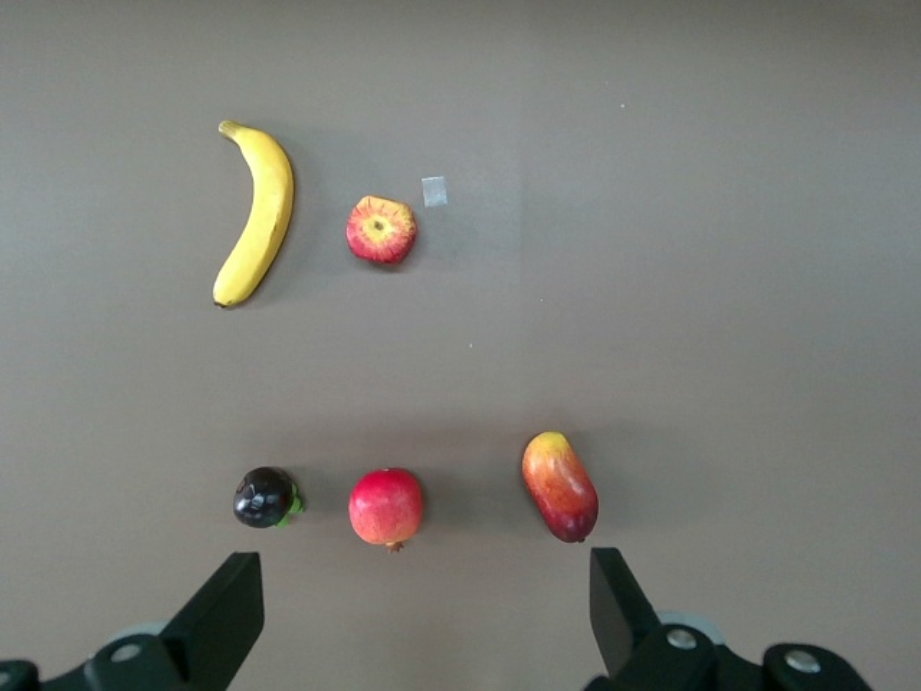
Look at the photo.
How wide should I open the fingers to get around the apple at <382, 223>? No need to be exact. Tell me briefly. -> Approximately 67 millimetres.
